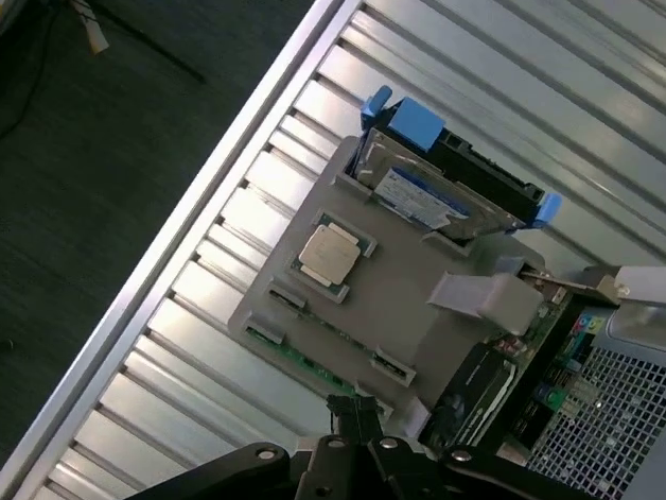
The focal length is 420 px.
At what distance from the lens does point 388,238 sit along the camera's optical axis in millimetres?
374

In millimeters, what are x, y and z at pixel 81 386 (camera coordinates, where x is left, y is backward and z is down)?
(229, -373, 124)

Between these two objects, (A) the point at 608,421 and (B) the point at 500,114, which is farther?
(B) the point at 500,114

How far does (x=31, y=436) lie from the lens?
36.4 centimetres

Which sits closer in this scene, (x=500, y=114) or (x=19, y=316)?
(x=500, y=114)

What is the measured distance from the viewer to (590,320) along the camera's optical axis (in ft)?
1.149

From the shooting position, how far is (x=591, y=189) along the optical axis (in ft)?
1.286

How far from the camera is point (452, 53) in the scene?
393mm

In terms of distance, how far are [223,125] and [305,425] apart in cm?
105.5

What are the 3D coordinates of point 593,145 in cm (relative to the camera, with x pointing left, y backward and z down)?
(-24.7, -39.4, -9.9)

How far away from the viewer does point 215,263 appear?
37.9 centimetres

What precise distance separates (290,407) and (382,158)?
238 millimetres

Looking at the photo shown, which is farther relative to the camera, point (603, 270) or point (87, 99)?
point (87, 99)

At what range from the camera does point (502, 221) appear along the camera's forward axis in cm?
24.4

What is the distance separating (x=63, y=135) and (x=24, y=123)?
0.119 m

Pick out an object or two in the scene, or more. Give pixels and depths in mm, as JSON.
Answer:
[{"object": "ram", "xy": [308, 362], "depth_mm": 355}]

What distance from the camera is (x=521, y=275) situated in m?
0.346

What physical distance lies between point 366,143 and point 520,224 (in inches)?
3.98
